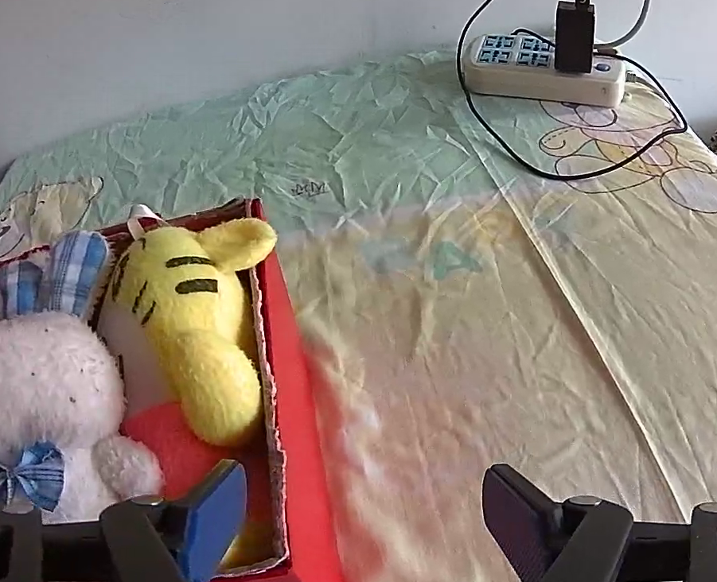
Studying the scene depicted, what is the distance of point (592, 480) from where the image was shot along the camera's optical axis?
293mm

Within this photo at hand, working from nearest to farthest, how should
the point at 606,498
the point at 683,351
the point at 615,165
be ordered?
the point at 606,498 → the point at 683,351 → the point at 615,165

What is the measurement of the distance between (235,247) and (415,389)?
0.161 meters

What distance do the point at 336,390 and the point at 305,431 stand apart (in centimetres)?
7.8

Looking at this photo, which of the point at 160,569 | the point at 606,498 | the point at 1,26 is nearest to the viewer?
the point at 160,569

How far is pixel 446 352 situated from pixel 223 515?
0.270 meters

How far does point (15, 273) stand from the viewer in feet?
0.828

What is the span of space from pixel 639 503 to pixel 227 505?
0.822 ft

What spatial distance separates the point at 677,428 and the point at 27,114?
0.751 metres

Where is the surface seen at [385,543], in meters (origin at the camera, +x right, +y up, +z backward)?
(0.014, -0.130, -0.287)

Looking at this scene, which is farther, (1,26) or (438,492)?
(1,26)

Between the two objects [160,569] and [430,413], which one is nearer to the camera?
[160,569]

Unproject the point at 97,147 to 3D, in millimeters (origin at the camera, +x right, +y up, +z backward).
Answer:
(-306, 172, -638)

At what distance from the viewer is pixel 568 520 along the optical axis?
91 mm

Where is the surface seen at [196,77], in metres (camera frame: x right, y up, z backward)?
(-0.191, 0.255, -0.656)

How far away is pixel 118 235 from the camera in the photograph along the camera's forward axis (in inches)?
11.40

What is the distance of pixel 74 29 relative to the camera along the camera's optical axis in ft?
1.909

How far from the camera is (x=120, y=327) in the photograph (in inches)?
9.12

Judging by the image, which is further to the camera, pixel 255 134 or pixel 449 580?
pixel 255 134

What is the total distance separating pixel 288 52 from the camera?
2.144 feet

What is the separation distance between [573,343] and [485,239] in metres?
0.112

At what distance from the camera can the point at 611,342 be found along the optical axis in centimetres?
35.4

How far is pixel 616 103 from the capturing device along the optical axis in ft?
1.757
